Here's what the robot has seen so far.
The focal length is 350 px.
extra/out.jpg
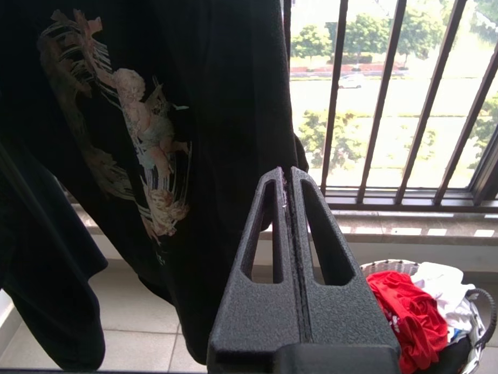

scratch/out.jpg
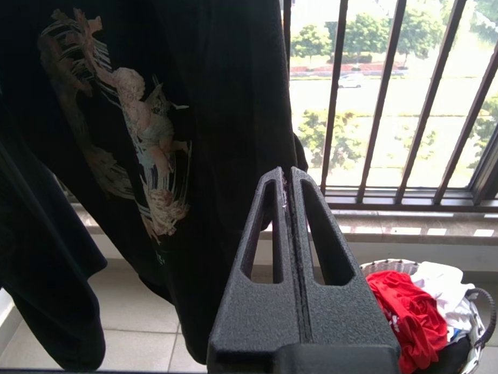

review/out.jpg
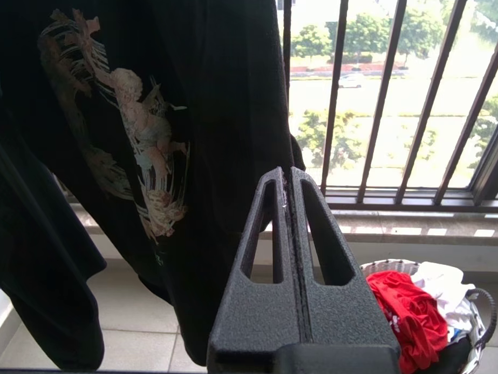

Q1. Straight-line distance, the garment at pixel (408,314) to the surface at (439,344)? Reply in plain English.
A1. Roughly 12.3 centimetres in a straight line.

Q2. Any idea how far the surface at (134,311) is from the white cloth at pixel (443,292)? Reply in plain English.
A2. Estimated: 99.9 centimetres.

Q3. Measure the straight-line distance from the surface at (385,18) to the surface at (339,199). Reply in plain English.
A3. Close to 55.3 centimetres.

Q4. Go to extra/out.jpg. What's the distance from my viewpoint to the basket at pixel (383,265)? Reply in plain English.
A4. About 96.9 centimetres.

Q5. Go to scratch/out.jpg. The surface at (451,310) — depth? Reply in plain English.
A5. The camera is 83.4 centimetres from the surface at (451,310).

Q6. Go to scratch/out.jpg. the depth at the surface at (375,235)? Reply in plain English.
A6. That's 112.5 centimetres.

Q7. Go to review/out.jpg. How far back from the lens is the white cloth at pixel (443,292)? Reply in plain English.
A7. 86.8 centimetres from the camera.

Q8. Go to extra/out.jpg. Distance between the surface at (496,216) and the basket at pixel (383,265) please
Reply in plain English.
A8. approx 49.4 centimetres

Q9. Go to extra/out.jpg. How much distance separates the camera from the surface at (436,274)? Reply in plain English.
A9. The camera is 90.6 centimetres from the surface at (436,274).

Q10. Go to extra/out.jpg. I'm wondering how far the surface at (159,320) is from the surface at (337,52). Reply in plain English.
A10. About 103.2 centimetres apart.

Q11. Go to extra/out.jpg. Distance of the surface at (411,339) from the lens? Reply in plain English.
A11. The camera is 73.4 centimetres from the surface at (411,339).

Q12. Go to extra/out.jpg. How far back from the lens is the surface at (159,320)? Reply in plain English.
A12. The camera is 123.3 centimetres from the surface at (159,320).

